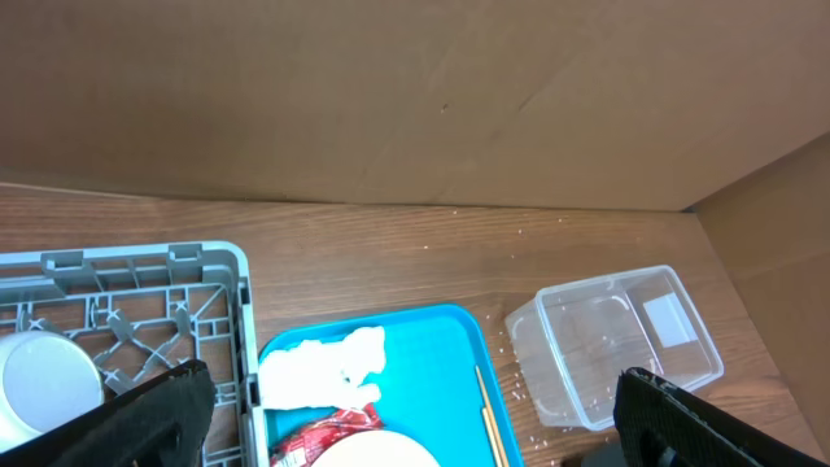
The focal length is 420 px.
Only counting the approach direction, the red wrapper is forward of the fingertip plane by 9.5 inches.
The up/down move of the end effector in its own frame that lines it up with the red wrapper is 12.7 inches down.
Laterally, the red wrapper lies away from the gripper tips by 4.1 inches left.
